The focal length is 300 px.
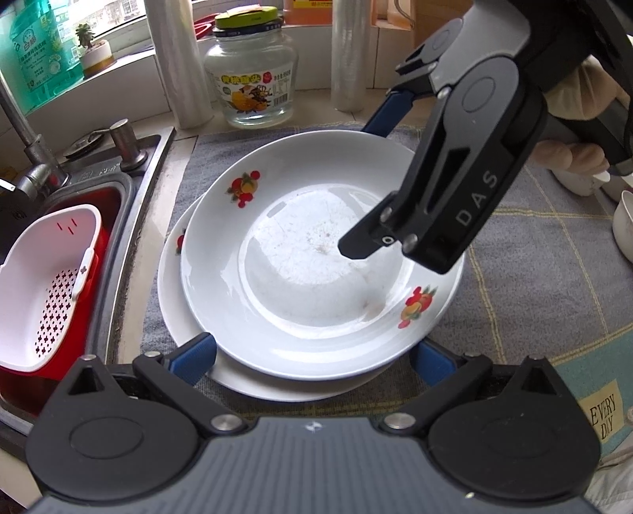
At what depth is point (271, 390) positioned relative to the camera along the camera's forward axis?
0.132 meters

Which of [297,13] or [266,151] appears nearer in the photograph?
[266,151]

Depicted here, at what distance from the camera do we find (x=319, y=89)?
405 millimetres

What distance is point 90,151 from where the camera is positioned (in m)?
0.345

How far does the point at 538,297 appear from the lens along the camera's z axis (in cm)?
20.7

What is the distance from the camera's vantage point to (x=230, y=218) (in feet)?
0.631

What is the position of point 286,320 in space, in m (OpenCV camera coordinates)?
(-0.016, 0.031, 0.167)

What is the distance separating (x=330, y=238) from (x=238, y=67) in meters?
0.236

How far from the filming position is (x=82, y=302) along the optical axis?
0.667 ft

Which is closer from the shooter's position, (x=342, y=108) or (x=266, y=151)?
(x=266, y=151)

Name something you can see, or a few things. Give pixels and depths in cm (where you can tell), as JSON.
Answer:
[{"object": "glass jar", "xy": [251, 75]}, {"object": "top plate", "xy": [309, 253], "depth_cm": 18.6}, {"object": "white bowl", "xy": [624, 225]}, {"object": "bottom plate", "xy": [173, 292], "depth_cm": 16.3}]

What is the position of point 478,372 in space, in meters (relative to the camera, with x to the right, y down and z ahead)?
(0.052, 0.034, 0.079)

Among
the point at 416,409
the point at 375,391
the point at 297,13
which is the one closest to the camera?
the point at 416,409

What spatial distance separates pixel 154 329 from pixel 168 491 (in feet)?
0.604

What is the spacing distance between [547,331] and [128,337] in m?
0.348

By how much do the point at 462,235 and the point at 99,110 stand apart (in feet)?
1.812

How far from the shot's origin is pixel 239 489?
40mm

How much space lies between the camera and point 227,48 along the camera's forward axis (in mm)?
255
